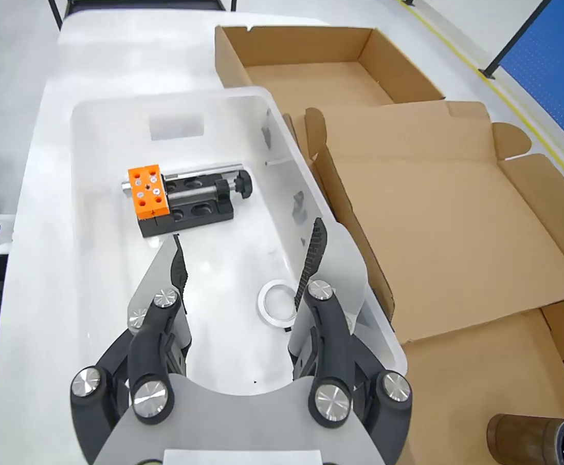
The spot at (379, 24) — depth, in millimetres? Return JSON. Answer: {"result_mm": 2220}
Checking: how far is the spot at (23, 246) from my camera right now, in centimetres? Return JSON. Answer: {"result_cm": 22.5}
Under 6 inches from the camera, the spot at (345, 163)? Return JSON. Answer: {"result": false}
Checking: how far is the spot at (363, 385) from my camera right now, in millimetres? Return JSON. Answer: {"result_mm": 76}
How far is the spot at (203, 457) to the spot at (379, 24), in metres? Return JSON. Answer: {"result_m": 3.013}
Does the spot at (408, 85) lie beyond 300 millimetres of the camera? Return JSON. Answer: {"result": true}
